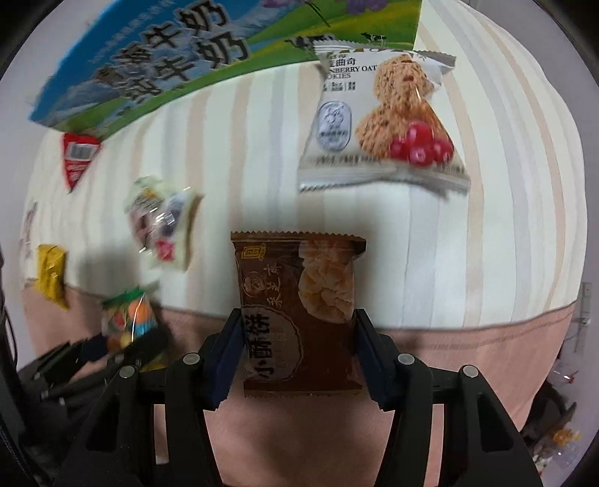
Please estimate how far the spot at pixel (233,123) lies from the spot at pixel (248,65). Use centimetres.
4.5 cm

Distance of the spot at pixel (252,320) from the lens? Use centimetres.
10.1 cm

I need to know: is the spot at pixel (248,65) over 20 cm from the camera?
No

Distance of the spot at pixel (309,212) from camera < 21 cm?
Yes

